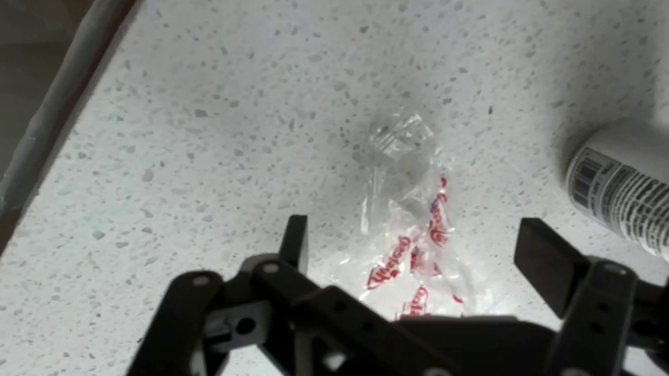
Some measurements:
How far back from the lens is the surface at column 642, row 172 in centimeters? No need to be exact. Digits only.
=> 19
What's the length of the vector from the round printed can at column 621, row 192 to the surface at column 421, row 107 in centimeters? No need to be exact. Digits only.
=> 11
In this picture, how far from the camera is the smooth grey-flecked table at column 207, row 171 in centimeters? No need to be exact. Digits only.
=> 18
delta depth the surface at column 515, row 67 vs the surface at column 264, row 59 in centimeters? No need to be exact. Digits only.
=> 3
